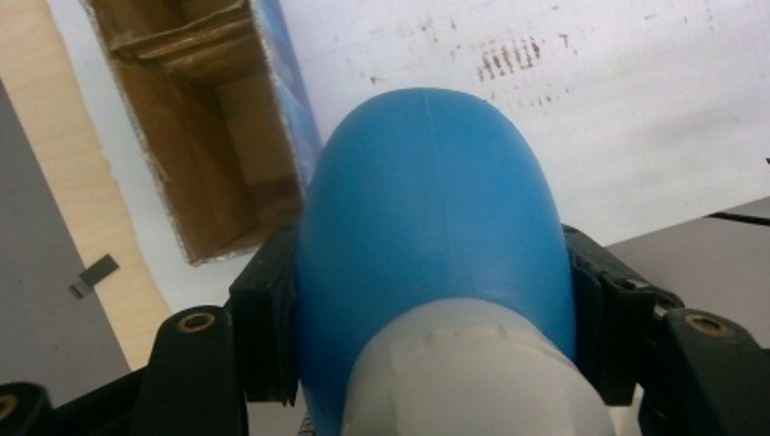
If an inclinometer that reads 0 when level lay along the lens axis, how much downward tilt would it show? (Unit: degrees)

80 degrees

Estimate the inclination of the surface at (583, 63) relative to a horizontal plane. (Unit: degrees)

0 degrees

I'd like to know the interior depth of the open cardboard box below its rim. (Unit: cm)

16 cm

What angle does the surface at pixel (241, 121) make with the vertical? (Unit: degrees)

87 degrees

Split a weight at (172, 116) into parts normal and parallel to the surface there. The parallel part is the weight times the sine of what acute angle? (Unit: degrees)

89 degrees

